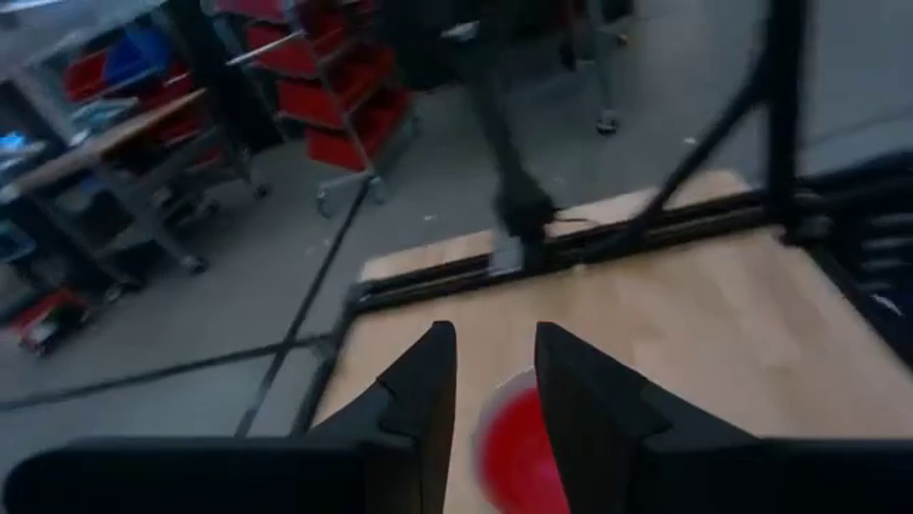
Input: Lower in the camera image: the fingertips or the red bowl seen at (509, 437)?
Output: The red bowl seen at (509, 437).
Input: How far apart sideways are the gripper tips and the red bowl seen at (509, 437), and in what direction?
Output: Right 0.035 metres.
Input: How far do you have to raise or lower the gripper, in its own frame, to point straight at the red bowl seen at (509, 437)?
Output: Down 0.240 metres.
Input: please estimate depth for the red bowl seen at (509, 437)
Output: 0.422 metres.
